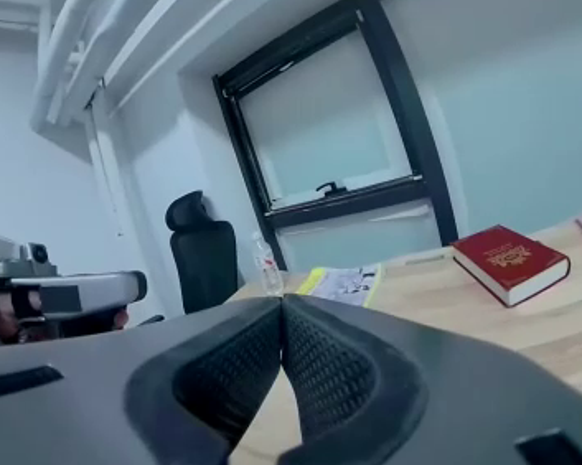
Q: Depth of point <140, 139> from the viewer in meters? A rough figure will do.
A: It's about 1.4 m away.
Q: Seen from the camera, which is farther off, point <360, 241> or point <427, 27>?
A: Point <360, 241>, by depth.
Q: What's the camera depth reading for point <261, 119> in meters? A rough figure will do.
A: I'd estimate 1.3 m.
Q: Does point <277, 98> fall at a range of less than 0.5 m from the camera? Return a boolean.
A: False
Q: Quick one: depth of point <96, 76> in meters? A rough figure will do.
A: I'd estimate 1.0 m.
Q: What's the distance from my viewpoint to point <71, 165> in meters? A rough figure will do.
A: Its depth is about 1.4 m.
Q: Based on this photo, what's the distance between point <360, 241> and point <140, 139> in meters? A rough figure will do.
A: roughly 1.5 m
